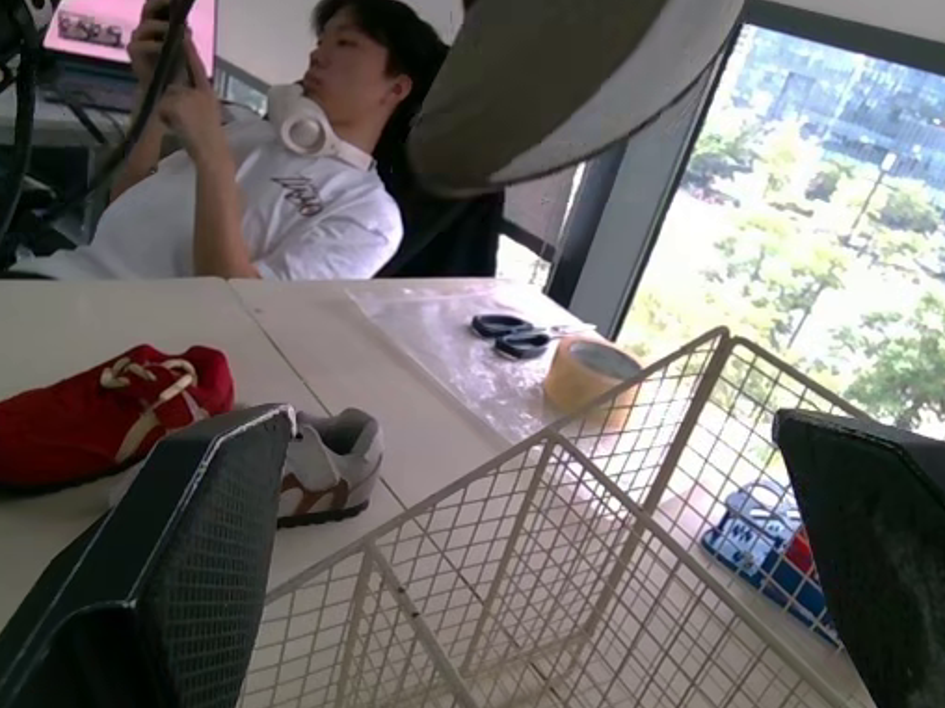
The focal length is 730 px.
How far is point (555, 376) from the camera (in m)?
0.689
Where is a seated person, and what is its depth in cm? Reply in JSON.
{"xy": [287, 168], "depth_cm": 102.7}
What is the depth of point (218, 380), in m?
0.487
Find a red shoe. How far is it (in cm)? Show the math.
Location: (82, 409)
Edge pixels: (75, 375), (115, 473)
Size in the image = √((115 − 75)² + (473 − 375)²) = 106 px
Physical size ≈ 6.5 cm
Distance = focal length × physical size ÷ size in the image = 730 × 6.5 ÷ 106 = 44.8 cm
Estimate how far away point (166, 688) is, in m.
0.063
